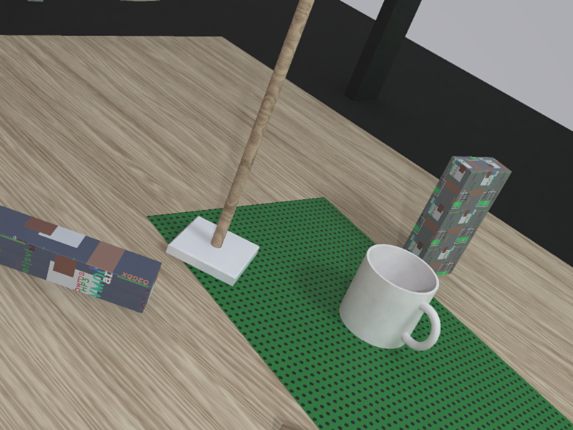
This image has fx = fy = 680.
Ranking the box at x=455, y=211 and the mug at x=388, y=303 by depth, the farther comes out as the box.
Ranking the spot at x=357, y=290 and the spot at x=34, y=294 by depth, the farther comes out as the spot at x=357, y=290.
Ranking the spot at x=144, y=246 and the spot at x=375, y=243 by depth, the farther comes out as the spot at x=375, y=243.
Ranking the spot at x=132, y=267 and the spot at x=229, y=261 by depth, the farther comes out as the spot at x=229, y=261.
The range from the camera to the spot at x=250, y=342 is 70 centimetres.
